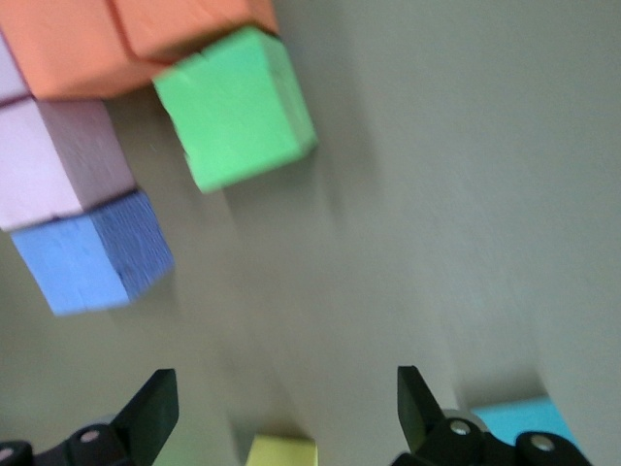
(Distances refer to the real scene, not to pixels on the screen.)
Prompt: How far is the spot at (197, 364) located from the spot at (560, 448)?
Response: around 28.9cm

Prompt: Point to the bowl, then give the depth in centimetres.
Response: not in the image

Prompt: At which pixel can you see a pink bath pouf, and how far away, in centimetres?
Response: not in frame

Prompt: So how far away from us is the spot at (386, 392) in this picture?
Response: around 30.7cm

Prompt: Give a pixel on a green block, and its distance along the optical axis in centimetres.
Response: (237, 107), 17.9cm

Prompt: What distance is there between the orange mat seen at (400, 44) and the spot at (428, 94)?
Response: not found

